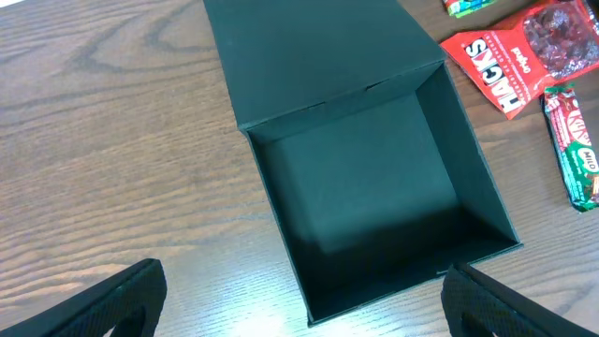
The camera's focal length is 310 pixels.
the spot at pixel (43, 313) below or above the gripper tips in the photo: below
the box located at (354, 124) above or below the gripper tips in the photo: above
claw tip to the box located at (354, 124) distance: 278 millimetres
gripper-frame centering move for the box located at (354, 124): 61 millimetres to the right / 38 millimetres down
